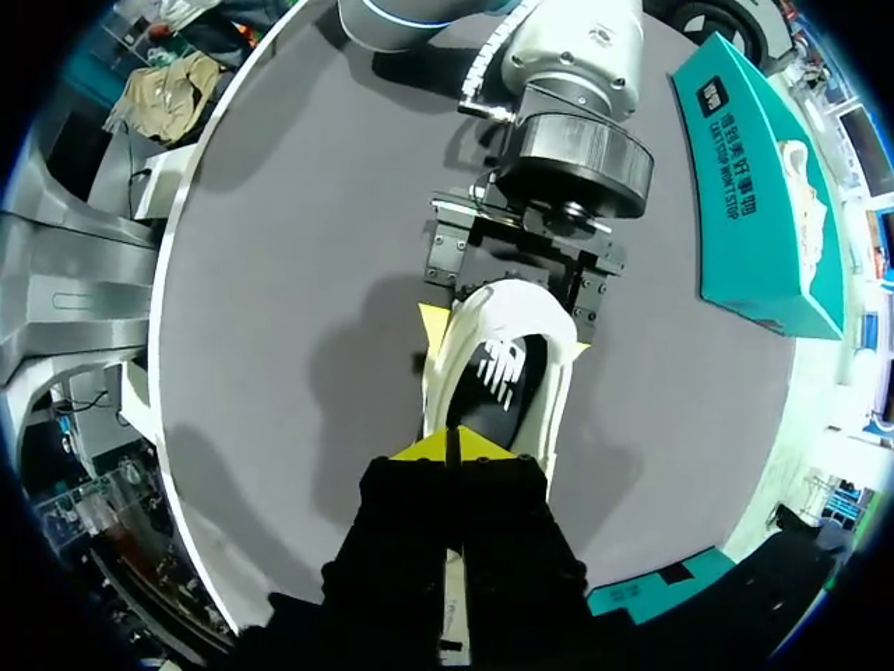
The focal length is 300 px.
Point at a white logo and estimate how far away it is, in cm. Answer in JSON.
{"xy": [497, 371], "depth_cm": 19.8}
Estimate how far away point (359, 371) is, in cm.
23.5
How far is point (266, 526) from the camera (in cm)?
23.3
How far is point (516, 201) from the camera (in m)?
0.166
